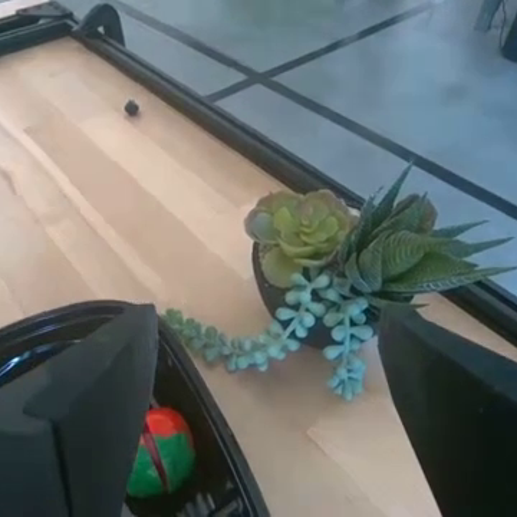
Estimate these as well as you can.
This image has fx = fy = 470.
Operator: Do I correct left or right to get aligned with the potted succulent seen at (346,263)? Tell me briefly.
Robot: That's right.
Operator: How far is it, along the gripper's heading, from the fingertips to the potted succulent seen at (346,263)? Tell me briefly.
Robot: Approximately 5.4 inches.
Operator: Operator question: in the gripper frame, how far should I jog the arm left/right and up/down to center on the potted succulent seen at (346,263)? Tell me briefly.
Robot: You'd move 2.0 inches right and 1.4 inches down.
